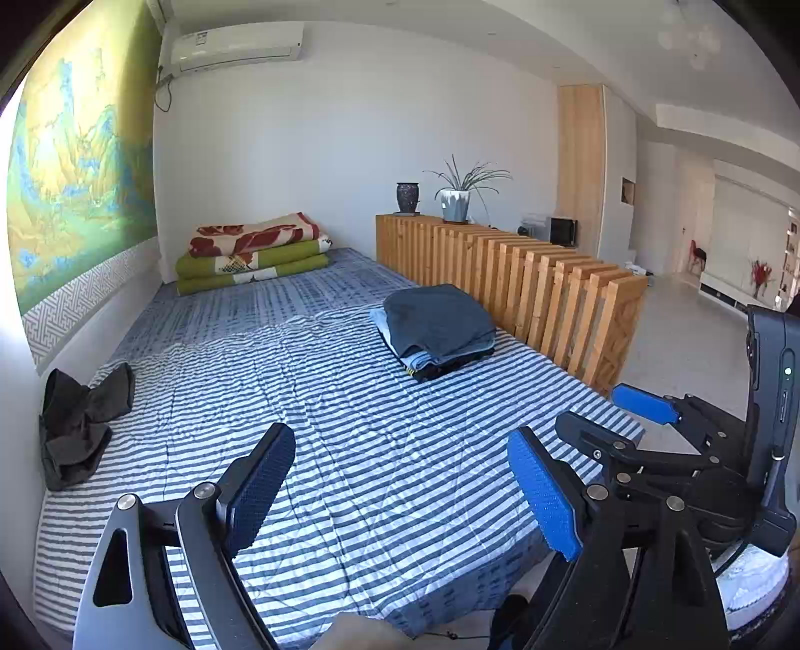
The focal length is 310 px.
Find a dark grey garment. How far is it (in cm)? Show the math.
Position in the image: (437, 319)
Edge pixels: (389, 330), (485, 310)
Apparent span = sqrt((485 - 389)^2 + (330 - 310)^2) = 98 px
Physical span ≈ 24.9 cm
Distance = focal length * physical span / apparent span = 310 * 24.9 / 98 = 78.8 cm
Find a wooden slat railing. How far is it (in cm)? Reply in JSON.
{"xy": [565, 303], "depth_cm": 71.3}
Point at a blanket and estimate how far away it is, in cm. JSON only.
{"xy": [215, 240], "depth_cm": 129.6}
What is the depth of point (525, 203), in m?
2.547
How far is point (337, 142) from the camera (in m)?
1.711
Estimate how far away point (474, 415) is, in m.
0.593
